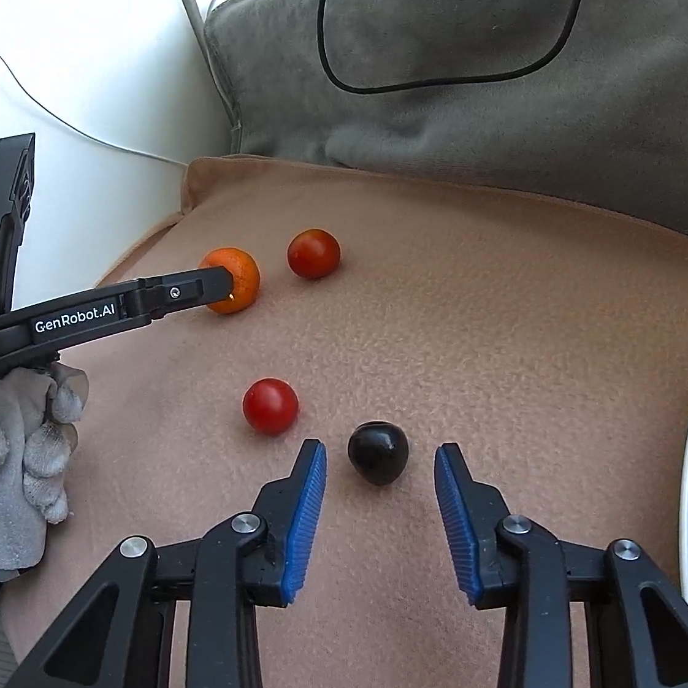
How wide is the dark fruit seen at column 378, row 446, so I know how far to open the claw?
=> about 2.2 centimeters
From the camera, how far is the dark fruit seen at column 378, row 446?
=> about 12.9 centimeters
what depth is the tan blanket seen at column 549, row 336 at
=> about 16.1 centimeters
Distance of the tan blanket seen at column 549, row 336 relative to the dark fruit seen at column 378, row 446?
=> about 9.4 centimeters
